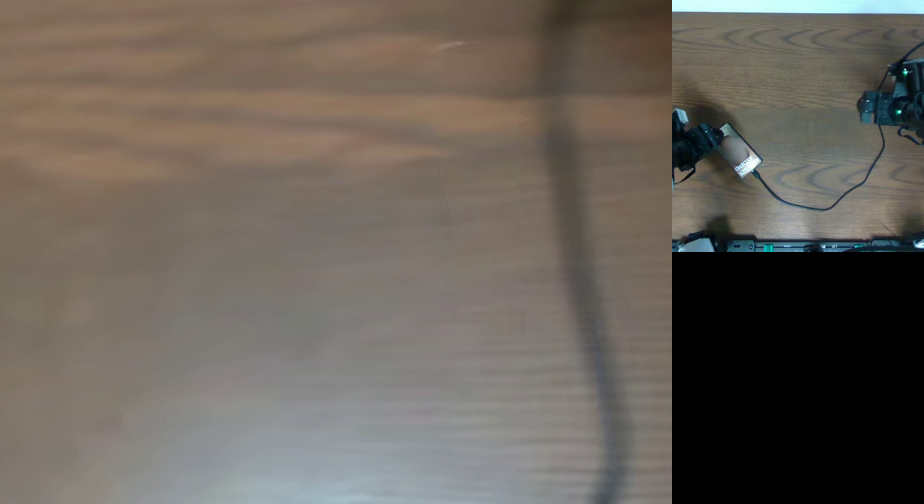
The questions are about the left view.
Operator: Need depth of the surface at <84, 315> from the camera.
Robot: ~13.2 inches
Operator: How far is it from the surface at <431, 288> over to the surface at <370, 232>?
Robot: ~1.3 inches
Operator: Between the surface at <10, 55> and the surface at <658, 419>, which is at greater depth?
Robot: the surface at <10, 55>
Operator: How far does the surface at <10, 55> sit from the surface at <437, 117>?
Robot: ~7.5 inches
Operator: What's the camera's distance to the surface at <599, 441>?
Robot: ~11.6 inches
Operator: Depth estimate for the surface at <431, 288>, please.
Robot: ~12.2 inches
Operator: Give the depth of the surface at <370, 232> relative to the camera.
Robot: ~12.4 inches
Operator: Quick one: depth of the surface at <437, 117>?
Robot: ~12.4 inches
